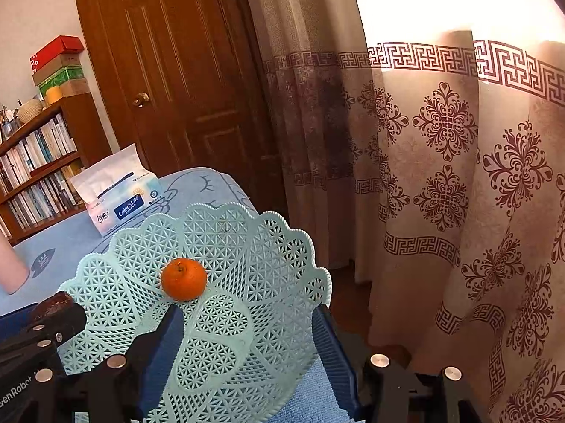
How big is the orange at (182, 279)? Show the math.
Actual size ≈ 3.9 cm
Edge pixels: (161, 279), (206, 279)
Size in pixels = 206 - 161 = 45 px
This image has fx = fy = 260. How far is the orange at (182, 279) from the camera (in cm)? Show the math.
Distance from the camera = focal length * actual size / size in pixels = 260 * 3.9 / 45 = 22.5 cm
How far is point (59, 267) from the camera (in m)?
0.33
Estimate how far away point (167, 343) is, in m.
0.09
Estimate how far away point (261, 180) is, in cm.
130.0
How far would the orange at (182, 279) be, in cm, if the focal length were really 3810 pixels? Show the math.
Distance from the camera = focal length * actual size / size in pixels = 3810 * 3.9 / 45 = 330.2 cm
